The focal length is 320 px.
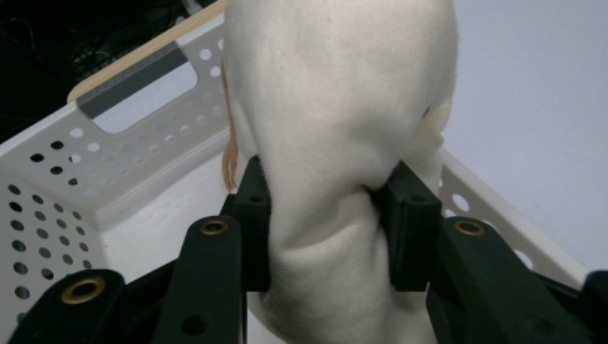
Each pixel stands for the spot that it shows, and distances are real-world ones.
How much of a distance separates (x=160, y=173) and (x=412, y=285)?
239mm

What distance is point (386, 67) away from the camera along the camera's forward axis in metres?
0.071

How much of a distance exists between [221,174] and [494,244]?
21.8 cm

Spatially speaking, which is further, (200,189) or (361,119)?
(200,189)

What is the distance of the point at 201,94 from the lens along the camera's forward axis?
0.812 feet

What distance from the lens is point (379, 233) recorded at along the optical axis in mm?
89

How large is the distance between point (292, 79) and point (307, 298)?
53mm

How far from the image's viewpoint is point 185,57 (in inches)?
8.81

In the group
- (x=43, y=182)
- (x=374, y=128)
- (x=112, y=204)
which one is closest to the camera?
(x=374, y=128)

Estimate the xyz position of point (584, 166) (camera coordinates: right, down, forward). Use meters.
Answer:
(0.176, -0.004, 0.204)

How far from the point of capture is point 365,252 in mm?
81

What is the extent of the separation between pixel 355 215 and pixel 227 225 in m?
0.032

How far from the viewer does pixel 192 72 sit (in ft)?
1.071

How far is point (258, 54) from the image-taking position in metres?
0.078

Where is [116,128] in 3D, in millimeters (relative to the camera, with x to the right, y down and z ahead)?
(-181, -42, 310)

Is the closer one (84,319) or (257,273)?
(84,319)

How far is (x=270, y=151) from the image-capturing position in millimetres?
78

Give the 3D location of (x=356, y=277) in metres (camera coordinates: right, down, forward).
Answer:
(0.013, 0.026, 0.080)

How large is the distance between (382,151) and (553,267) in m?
0.083

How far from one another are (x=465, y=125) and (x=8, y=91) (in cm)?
150.2

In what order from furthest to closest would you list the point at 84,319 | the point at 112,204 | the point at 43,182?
the point at 112,204
the point at 43,182
the point at 84,319

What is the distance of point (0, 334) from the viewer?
5.68 inches
